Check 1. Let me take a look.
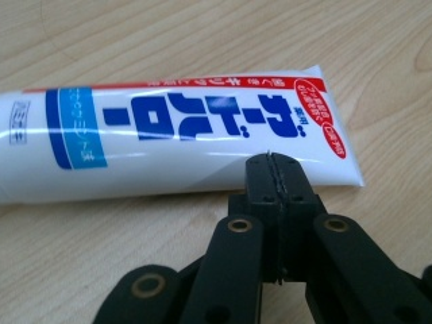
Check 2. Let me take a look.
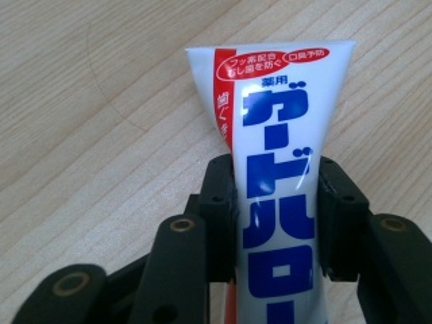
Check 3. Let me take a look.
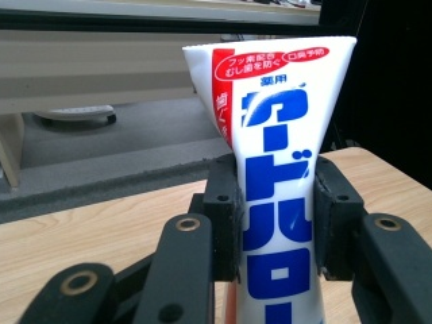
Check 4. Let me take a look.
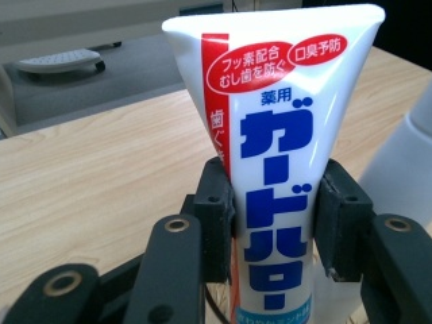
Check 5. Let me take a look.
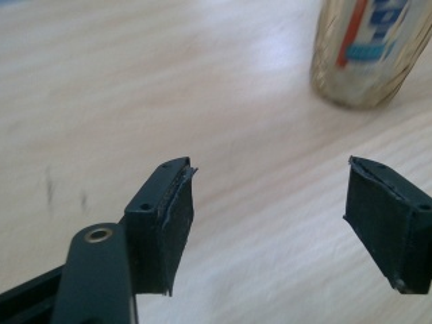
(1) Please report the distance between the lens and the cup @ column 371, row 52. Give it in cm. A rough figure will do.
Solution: Its depth is about 18 cm.
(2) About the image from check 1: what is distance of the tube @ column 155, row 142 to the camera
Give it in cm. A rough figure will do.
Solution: Roughly 10 cm.
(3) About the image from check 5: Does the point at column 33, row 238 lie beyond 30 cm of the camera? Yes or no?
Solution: No
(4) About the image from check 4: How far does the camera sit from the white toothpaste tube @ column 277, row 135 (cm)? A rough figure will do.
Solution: I'd say 8 cm.
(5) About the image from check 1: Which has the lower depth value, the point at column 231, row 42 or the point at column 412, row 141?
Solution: Looks like the point at column 412, row 141.
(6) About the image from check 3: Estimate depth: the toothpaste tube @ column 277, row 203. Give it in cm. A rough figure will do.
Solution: I'd say 9 cm.
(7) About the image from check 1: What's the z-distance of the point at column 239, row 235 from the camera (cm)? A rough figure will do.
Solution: Somewhere near 7 cm.
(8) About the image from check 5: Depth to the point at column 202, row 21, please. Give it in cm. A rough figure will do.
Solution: 31 cm from the camera.
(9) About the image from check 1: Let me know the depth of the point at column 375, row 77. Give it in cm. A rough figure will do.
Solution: It's about 15 cm away.
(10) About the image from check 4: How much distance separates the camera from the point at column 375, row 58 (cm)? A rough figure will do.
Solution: The camera is 44 cm from the point at column 375, row 58.
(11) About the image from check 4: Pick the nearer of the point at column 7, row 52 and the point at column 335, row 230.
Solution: I'd say the point at column 335, row 230.
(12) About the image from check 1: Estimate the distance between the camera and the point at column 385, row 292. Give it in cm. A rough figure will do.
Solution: 5 cm, roughly.
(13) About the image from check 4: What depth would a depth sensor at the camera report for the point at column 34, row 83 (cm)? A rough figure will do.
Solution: Looks like 154 cm.
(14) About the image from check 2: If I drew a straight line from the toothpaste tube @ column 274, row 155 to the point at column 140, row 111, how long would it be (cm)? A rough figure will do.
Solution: roughly 7 cm
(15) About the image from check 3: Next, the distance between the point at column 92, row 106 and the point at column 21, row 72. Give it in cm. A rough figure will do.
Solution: That's roughly 25 cm.
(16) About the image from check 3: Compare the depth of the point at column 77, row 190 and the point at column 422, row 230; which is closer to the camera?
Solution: The nearer one is the point at column 422, row 230.
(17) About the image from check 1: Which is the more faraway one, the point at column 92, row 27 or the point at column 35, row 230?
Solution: That's the point at column 92, row 27.
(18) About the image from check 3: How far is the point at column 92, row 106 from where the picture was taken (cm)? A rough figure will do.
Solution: Roughly 120 cm.
